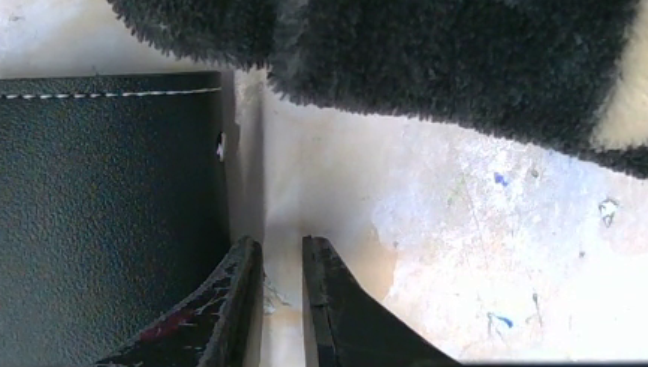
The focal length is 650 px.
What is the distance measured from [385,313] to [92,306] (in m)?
0.066

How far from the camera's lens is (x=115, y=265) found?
0.131m

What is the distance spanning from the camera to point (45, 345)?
13.1cm

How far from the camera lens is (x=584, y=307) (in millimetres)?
155

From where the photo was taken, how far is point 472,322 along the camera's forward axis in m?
0.156

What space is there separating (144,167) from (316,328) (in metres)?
0.055

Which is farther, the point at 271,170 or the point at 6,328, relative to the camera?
the point at 271,170

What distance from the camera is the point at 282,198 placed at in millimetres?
151

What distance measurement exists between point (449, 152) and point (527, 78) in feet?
0.192

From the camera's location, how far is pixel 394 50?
0.276ft

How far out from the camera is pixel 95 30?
14.4 centimetres

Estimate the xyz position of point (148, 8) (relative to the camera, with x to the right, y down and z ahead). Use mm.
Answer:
(-25, -25, 90)

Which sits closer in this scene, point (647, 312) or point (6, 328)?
point (6, 328)

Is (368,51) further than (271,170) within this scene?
No

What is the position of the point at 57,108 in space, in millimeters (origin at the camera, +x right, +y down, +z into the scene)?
(-51, -15, 123)

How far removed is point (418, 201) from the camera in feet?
0.494

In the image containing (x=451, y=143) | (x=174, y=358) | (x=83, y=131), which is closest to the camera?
(x=174, y=358)

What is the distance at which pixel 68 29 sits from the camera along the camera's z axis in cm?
14.4

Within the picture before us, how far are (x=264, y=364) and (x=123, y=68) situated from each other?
78mm

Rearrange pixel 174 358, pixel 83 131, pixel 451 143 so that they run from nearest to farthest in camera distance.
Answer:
1. pixel 174 358
2. pixel 83 131
3. pixel 451 143

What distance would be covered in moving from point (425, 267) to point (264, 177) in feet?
0.142

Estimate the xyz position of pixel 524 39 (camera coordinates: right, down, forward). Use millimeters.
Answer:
(27, -19, 86)

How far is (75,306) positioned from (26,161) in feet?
0.102
